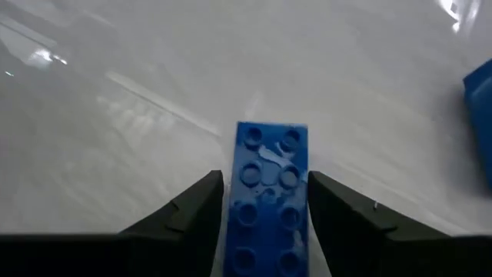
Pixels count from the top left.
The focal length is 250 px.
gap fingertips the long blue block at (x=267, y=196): 8 millimeters.
